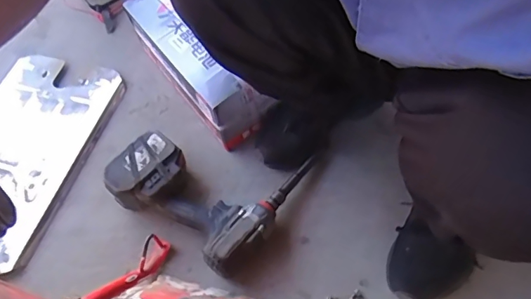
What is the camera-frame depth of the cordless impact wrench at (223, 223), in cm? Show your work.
Opposite edges: (134, 140), (269, 235)
Physical size across the line of sight ≈ 26.4 cm
Size in the image = √((269 - 134)² + (235 - 140)²) = 165 px
Focal length ≈ 440 px
Depth = focal length · physical size / size in the image = 440 · 26.4 / 165 = 70.4 cm
